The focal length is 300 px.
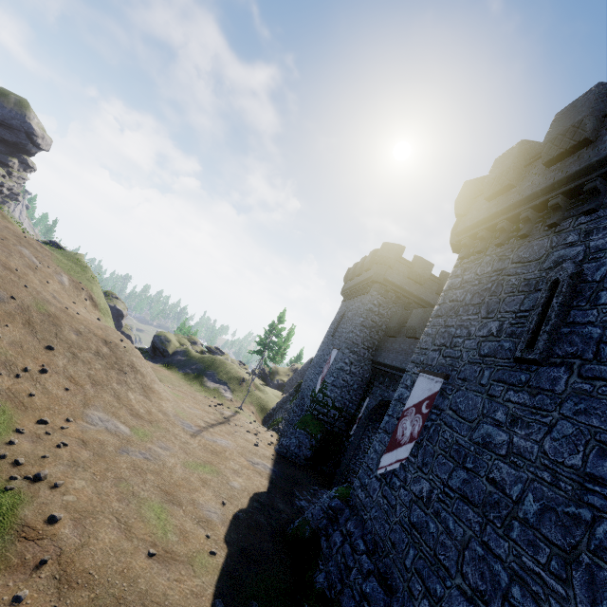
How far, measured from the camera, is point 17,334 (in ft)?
46.1

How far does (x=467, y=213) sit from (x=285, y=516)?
15468 mm

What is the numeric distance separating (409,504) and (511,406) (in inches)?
159

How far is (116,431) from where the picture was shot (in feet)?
43.0

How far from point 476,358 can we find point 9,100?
95.1m

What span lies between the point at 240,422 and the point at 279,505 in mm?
10687

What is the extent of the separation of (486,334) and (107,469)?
43.6 ft

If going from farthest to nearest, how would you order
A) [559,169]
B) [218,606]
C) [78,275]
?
[78,275] → [559,169] → [218,606]

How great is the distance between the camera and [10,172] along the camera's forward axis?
6788 centimetres

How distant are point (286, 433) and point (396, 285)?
44.8 feet

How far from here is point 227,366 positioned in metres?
34.4

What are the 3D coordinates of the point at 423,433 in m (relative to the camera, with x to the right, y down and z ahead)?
(3.74, 4.07, 9.46)

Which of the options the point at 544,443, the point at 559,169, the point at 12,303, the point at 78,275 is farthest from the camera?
the point at 78,275

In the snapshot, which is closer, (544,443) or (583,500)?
(583,500)

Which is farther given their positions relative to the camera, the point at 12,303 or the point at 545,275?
the point at 12,303

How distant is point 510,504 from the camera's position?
5977mm

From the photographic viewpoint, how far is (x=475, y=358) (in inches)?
354

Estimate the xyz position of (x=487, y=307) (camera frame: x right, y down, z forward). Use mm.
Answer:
(5839, 136, 9656)

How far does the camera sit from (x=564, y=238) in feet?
26.6

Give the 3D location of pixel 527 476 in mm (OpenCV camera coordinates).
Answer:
(4388, 3386, 5938)

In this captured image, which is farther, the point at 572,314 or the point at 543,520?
the point at 572,314

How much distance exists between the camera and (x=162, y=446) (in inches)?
549

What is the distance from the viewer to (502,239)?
1048 cm
